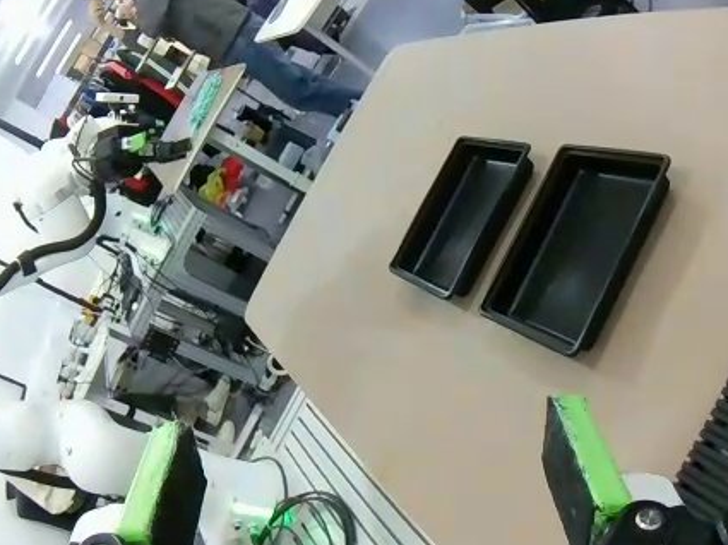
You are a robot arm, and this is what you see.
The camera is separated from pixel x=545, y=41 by 74.0 cm.
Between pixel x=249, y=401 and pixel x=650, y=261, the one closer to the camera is pixel x=650, y=261.
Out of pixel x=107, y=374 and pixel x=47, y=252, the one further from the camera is pixel x=107, y=374.
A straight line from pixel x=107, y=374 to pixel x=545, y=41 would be 270.1 cm long.
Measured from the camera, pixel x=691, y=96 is 51.0 cm away.
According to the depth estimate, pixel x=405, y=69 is 105.1 cm from the camera.
